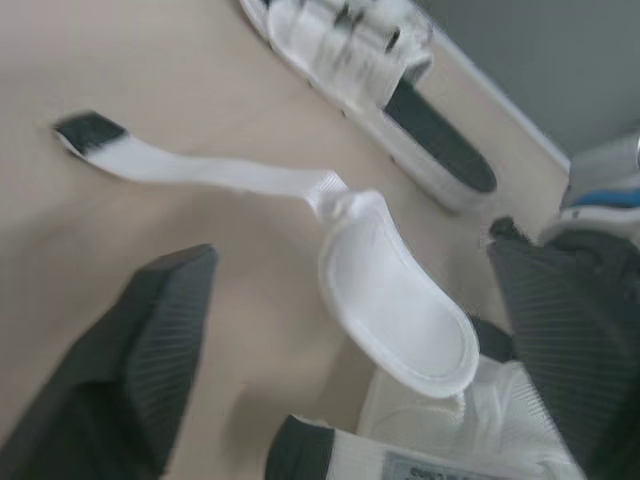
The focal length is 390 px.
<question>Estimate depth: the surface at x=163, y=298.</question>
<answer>~6.8 cm</answer>
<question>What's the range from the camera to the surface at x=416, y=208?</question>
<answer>~27.6 cm</answer>
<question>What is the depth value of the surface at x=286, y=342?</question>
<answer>~15.3 cm</answer>
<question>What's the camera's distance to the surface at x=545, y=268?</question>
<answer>~7.7 cm</answer>
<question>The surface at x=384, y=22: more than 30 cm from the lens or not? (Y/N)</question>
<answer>N</answer>
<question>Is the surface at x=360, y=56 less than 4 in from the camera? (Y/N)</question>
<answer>N</answer>
